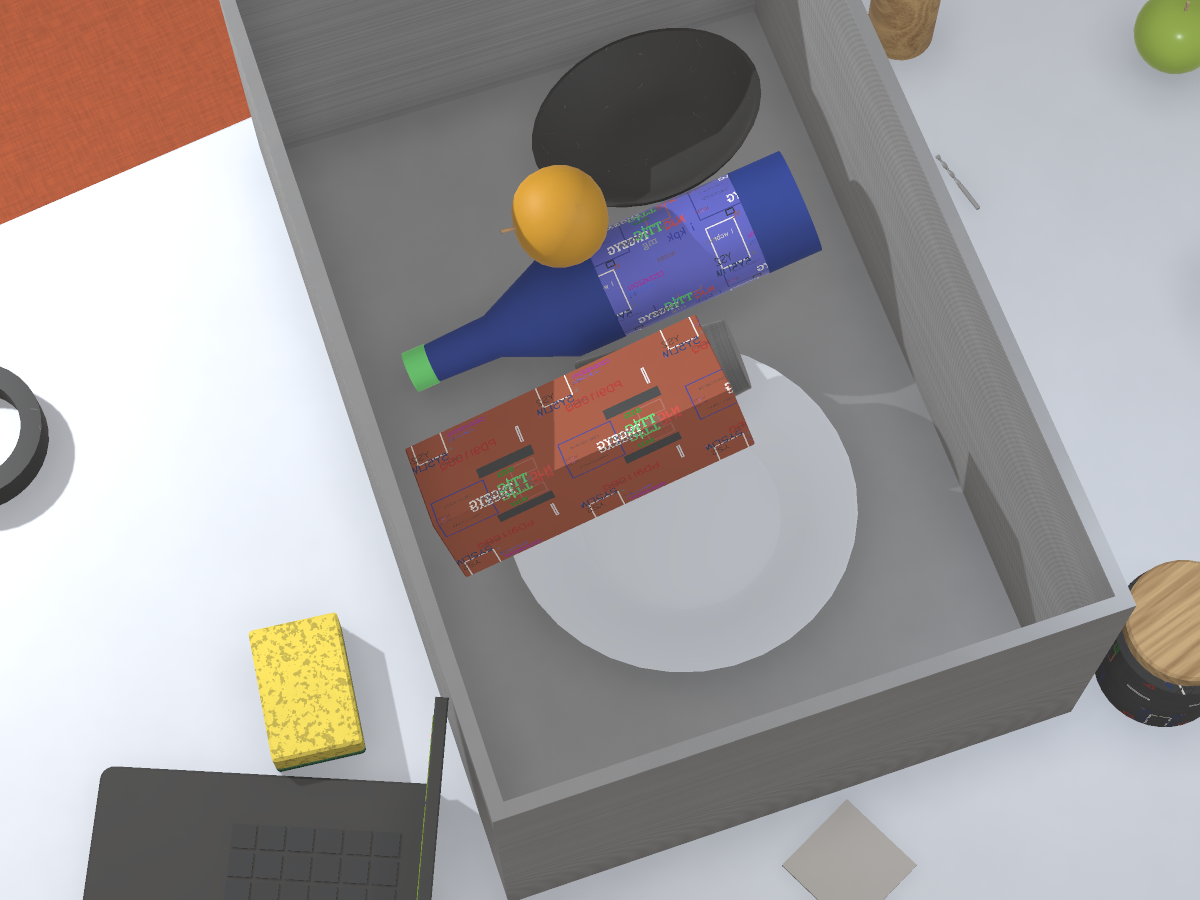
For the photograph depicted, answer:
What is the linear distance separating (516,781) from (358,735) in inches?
4.32

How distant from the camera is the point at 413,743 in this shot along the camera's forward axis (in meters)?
1.608

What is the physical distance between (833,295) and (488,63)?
1.012 feet

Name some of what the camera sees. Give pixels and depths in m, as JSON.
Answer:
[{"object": "bottle", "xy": [637, 274], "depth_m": 1.646}, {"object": "sponge", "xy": [306, 692], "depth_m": 1.594}]

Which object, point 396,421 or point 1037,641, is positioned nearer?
point 1037,641

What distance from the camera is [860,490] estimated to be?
1674 mm

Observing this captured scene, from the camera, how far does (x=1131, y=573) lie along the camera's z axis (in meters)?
1.652

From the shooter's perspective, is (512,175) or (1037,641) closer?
(1037,641)

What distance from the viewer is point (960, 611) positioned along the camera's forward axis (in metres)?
1.639

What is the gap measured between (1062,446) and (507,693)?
41.7 cm

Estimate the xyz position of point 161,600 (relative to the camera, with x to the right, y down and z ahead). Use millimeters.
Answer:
(-303, 104, 1649)

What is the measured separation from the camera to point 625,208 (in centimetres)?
176.1

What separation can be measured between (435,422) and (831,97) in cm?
36.2

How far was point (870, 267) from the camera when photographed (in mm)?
1727

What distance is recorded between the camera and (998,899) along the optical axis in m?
1.565

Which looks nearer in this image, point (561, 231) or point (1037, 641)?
point (1037, 641)

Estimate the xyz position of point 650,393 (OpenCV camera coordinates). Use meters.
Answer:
(0.032, -0.036, 1.535)

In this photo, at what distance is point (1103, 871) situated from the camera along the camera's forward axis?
1.572 metres
